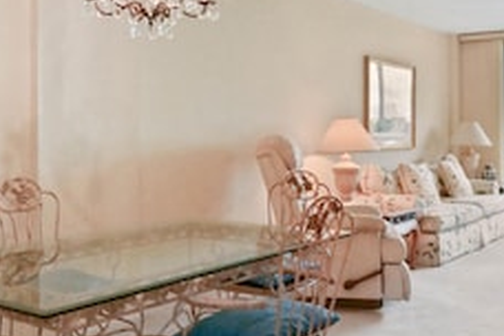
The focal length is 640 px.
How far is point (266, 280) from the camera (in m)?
2.861
